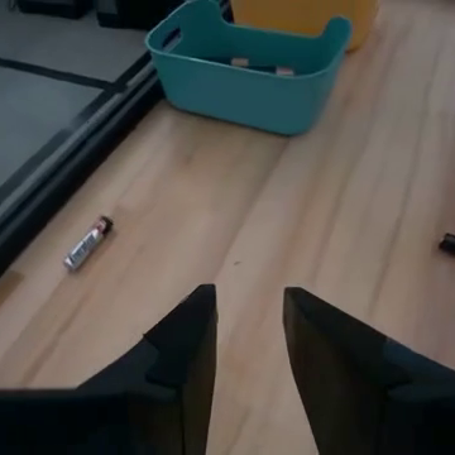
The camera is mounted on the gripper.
Operator: Estimate the camera's range to the small red-banded battery at x=77, y=254. (in m) No need to be exact. Reply in plain English.
Robot: Its depth is about 0.27 m.
Operator: How far must I translate sideways so my jaws align with the small red-banded battery at x=77, y=254? (in m) No need to be exact. Reply in plain English.
Robot: It's 0.10 m left.
Operator: Do you need to move left to be aligned with the Duracell battery at x=454, y=245?
Robot: No
Operator: Would you say the teal bin at x=272, y=101 is less than 0.1 m from the gripper's fingertips?
Robot: No
